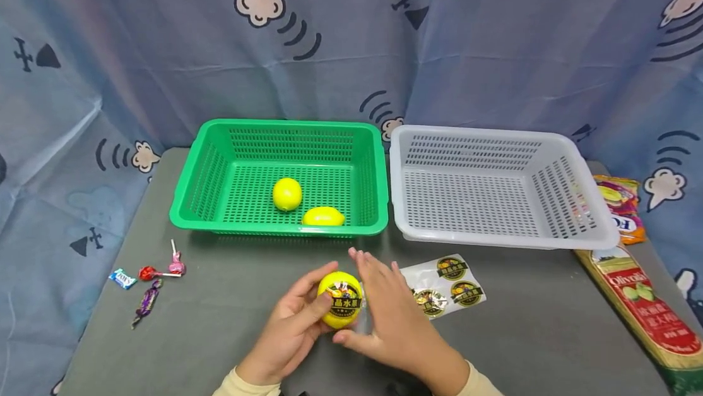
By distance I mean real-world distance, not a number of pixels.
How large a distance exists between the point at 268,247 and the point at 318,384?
260mm

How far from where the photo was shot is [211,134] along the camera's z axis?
22.76 inches

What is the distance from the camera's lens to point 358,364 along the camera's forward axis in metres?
0.438

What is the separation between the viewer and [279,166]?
66.2cm

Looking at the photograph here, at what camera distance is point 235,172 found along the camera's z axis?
0.637m

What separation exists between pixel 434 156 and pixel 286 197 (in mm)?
315

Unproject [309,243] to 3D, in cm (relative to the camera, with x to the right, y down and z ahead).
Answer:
(-8.0, 9.6, 56.7)

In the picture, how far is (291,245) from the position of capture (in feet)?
1.846

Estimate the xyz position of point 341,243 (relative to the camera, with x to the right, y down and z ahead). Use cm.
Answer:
(-2.0, 9.5, 56.8)

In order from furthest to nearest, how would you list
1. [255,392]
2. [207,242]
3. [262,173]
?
1. [262,173]
2. [207,242]
3. [255,392]

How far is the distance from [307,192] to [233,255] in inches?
7.87

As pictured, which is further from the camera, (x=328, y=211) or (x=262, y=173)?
(x=262, y=173)

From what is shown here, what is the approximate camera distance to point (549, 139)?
0.640m

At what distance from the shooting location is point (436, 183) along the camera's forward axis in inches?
25.33

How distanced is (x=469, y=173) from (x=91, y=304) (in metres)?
0.746

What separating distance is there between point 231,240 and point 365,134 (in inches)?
13.57

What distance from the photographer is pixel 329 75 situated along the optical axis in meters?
0.556

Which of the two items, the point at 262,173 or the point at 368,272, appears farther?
the point at 262,173

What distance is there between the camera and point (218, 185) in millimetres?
594

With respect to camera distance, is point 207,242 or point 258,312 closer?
point 258,312

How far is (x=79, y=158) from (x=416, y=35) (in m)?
0.573

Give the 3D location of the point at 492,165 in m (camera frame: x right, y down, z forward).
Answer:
(0.293, -0.074, 0.663)

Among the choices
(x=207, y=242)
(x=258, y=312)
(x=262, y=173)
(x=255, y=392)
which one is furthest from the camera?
(x=262, y=173)
